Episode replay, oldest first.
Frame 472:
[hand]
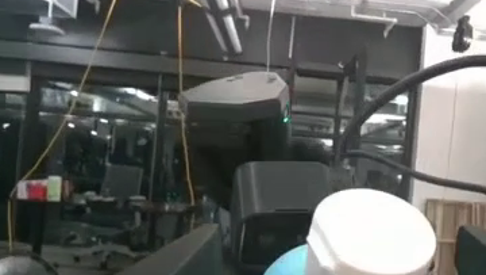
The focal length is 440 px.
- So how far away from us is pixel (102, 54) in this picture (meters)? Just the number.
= 5.05
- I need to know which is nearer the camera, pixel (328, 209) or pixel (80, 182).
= pixel (328, 209)
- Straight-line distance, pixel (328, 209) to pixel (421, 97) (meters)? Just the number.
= 5.01
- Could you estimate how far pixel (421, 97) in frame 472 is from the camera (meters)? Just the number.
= 4.68
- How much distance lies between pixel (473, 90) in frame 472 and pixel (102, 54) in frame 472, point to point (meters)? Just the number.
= 4.11
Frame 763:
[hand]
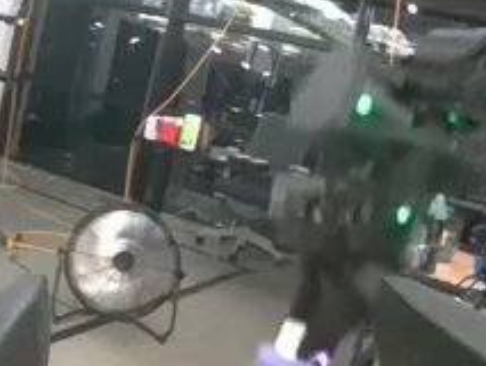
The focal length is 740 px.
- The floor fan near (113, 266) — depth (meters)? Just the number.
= 3.51
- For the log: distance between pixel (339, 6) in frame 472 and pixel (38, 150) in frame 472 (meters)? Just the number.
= 3.46
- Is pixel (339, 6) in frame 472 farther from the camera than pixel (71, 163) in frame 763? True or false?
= False.
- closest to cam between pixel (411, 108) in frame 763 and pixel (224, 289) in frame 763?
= pixel (411, 108) in frame 763
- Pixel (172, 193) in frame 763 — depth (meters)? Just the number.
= 5.16
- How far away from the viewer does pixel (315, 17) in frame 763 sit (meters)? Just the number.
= 5.16
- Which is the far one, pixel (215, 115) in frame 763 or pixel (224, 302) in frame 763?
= pixel (215, 115) in frame 763
